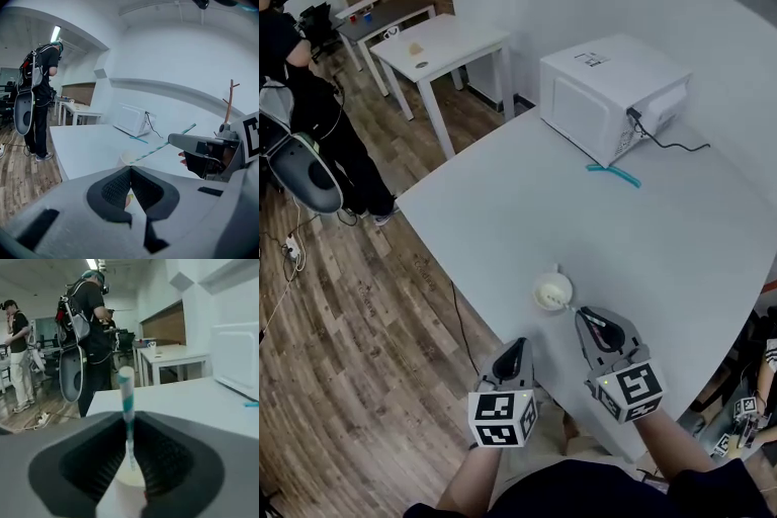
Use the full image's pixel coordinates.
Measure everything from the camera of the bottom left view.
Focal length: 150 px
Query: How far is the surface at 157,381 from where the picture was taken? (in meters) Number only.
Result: 1.341
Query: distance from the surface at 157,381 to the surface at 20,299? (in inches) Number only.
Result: 205.2
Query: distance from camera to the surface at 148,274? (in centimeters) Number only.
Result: 317.1
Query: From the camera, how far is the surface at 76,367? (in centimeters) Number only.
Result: 120.7
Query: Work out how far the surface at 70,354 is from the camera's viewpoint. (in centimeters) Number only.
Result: 117.5
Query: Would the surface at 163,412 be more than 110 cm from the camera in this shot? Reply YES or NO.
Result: NO
